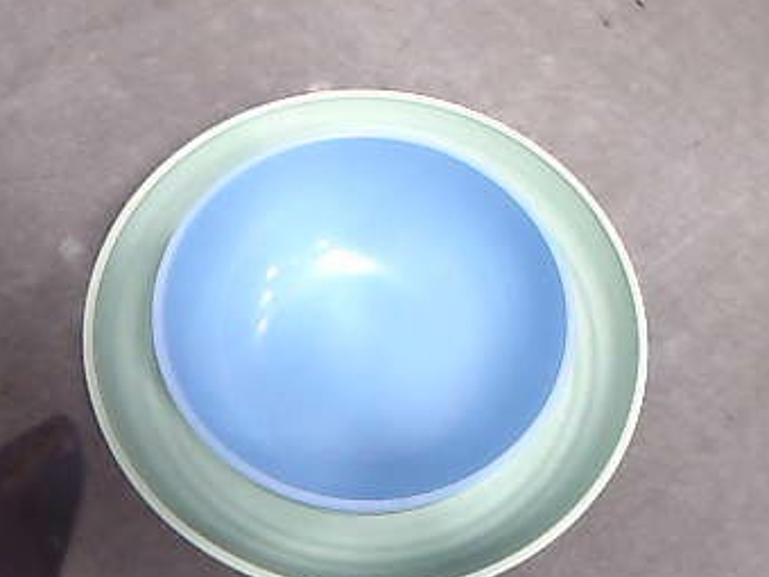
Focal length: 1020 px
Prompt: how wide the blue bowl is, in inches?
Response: ~5.4 inches

